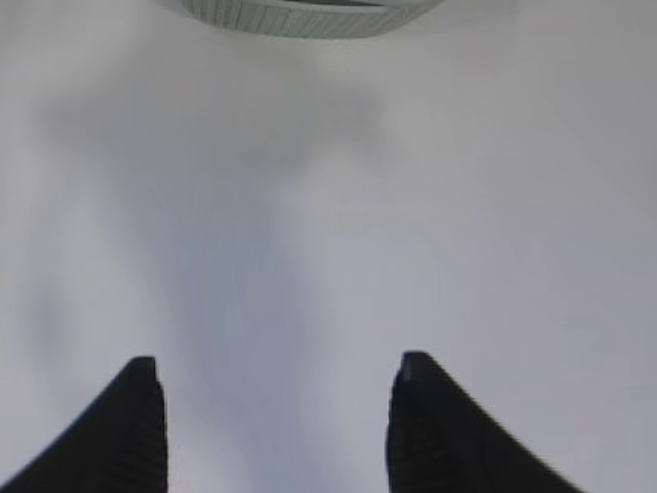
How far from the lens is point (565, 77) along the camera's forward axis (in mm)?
429

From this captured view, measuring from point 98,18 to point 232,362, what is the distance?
19.1 cm

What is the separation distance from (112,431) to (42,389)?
0.294m

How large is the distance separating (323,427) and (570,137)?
0.696 feet

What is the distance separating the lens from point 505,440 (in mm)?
93

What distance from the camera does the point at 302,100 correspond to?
0.396 metres

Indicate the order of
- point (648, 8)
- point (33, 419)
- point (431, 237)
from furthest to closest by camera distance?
point (648, 8), point (431, 237), point (33, 419)

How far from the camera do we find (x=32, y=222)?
36.2 cm

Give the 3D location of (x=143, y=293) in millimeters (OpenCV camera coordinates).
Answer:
(-94, 24, 371)

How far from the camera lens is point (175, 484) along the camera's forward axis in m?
0.370

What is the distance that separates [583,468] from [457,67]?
0.229 meters

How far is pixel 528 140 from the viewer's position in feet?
1.385

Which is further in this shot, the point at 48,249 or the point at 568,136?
the point at 568,136

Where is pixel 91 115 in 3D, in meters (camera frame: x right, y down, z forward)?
(-0.122, -0.067, 0.371)

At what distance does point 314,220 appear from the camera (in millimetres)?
393

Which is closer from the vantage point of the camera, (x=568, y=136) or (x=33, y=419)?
(x=33, y=419)

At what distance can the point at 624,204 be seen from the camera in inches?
17.00

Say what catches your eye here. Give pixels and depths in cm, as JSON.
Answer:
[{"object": "green basket", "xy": [315, 6], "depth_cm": 32.0}]
